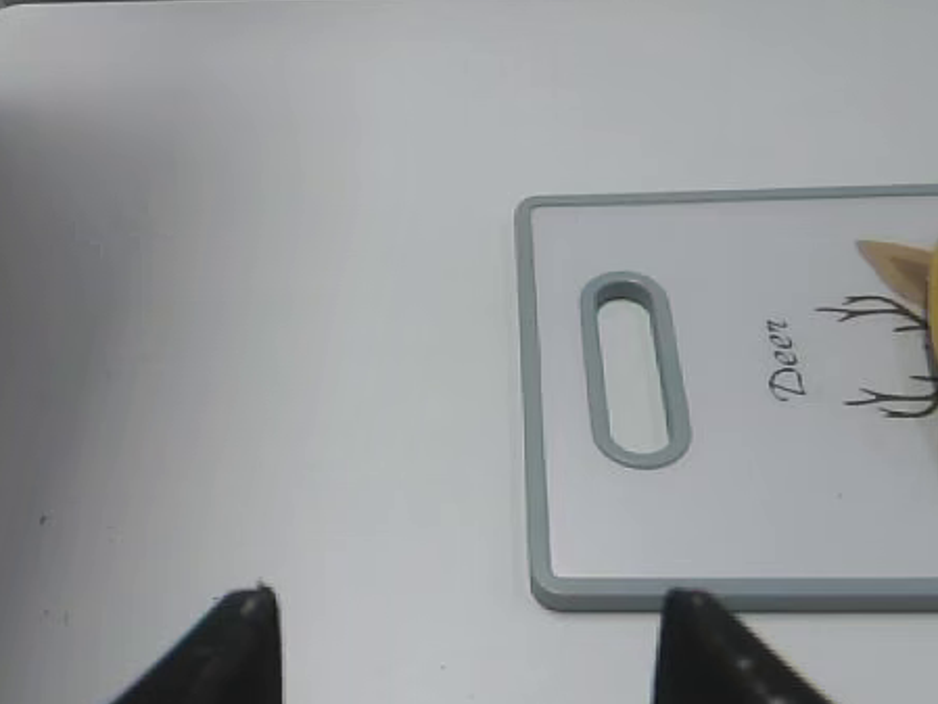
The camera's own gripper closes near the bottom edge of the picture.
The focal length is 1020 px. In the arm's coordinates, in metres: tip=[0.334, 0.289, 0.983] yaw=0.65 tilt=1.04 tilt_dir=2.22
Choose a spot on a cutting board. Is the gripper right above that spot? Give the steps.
Cutting board: at (734, 491)
Spot straight below the gripper: below the image
Gap right in the image ≈ 0.114 m
Gap up in the image ≈ 0.176 m
Image right, in the arm's axes = (cos(yaw), sin(yaw)) = (cos(0.65), sin(0.65)) = (0.796, 0.605)
Image up, in the arm's axes = (-sin(yaw), cos(yaw)) = (-0.605, 0.796)
Move = gap right * image right + gap up * image up = 0.114 * (0.796, 0.605) + 0.176 * (-0.605, 0.796) = (-0.016, 0.209) m
New position = tip + move = (0.334, 0.289) + (-0.016, 0.209) = (0.318, 0.498) m
Distance to move = sqrt((-0.016)^2 + 0.209^2) = 0.210 m
Lined up (within 0.02 m)? 0.210 >= 0.02, so no
